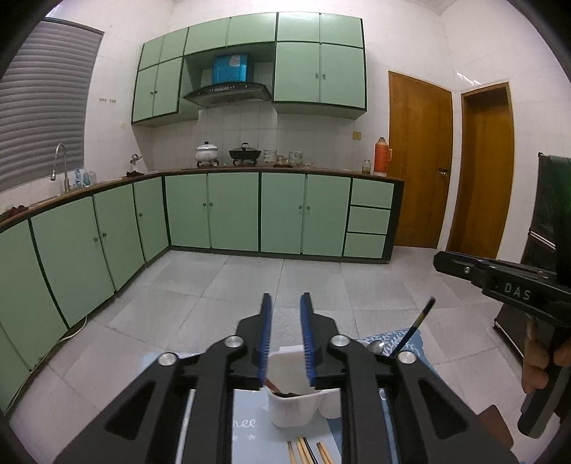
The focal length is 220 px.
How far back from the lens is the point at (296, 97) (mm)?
1505 millimetres
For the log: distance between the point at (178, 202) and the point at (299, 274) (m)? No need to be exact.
1.26 metres
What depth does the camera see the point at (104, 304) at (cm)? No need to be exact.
108 centimetres
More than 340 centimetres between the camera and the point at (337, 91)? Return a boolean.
false
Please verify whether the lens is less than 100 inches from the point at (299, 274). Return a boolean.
true
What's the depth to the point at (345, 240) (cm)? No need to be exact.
182 centimetres
